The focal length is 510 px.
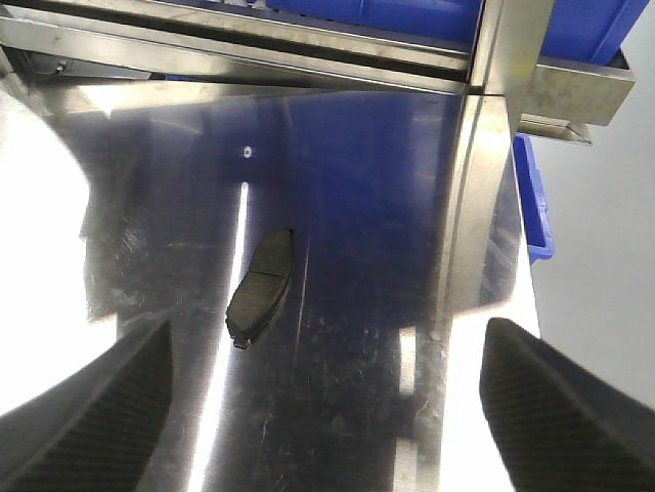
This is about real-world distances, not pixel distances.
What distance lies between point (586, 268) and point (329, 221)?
1.057m

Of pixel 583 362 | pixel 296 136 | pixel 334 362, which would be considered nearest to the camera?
pixel 334 362

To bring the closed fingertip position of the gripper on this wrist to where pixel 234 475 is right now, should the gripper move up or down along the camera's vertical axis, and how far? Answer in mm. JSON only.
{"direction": "down", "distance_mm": 128}

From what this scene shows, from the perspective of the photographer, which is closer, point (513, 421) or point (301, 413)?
point (513, 421)

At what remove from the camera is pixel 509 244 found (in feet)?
1.456

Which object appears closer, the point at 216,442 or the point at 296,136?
the point at 216,442

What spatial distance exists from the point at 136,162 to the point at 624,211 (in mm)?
1366

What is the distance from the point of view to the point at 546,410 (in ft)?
0.299

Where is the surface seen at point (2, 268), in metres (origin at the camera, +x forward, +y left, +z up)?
(0.441, 0.282, -0.034)

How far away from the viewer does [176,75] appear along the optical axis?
630 millimetres

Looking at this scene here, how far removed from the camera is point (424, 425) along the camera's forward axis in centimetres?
34.6

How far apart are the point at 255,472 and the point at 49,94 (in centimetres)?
50.9

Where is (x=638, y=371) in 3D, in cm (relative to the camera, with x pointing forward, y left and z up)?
(114.5, -68.9, -31.8)

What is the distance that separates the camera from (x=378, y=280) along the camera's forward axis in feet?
1.395

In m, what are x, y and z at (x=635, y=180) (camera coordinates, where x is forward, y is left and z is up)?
(1.509, -0.899, 0.142)

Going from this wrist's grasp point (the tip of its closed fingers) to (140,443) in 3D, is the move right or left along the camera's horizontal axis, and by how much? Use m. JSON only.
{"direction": "left", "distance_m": 0.038}

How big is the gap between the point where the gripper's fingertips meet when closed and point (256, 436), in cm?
25.4

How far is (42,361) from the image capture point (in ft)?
1.261

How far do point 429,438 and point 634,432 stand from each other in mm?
291

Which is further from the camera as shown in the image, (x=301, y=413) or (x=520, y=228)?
(x=520, y=228)

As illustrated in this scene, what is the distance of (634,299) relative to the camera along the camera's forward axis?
1250 mm

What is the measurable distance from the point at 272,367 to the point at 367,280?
0.352ft

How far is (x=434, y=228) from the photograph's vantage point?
1.511 ft

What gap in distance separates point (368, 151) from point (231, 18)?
23.8 cm

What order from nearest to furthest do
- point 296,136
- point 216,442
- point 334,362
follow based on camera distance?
point 216,442
point 334,362
point 296,136

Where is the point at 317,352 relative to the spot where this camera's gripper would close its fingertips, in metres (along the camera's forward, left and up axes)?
(0.263, 0.009, -0.063)

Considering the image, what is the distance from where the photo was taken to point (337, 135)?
552mm
